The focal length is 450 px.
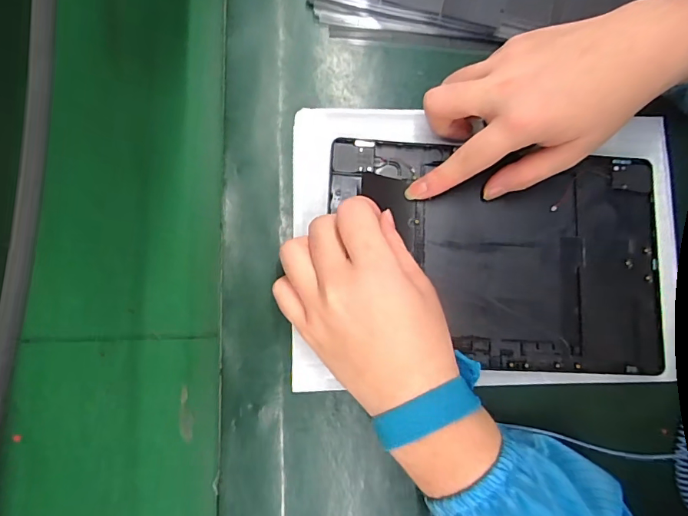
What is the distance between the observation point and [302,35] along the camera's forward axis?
1.091 ft

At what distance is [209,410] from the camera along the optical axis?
11.64 inches

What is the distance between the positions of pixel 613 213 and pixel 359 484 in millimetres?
259

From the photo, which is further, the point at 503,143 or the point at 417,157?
the point at 417,157

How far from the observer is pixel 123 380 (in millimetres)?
300

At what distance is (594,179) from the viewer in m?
0.328

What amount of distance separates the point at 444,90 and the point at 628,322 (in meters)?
0.206

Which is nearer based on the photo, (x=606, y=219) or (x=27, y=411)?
(x=27, y=411)

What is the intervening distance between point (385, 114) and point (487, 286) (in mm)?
141

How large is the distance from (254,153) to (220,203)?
0.140 feet

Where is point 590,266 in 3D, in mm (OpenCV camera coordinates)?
(176, 6, 322)

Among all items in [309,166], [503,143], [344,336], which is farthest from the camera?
[309,166]

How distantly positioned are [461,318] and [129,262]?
0.228 metres

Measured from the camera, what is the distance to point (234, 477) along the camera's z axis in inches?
10.99

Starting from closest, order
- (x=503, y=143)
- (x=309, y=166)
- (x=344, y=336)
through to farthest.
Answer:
1. (x=344, y=336)
2. (x=503, y=143)
3. (x=309, y=166)

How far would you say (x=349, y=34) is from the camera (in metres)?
0.338

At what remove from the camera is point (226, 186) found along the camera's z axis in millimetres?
308

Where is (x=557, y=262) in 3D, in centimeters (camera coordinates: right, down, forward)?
(15.1, 0.4, 31.9)

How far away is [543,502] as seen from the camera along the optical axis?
0.761ft

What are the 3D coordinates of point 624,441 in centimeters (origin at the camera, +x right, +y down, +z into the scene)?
(19.7, 12.9, 31.8)

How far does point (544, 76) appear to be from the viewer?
0.266 m

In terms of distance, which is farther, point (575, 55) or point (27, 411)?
point (27, 411)

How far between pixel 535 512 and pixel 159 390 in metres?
0.234
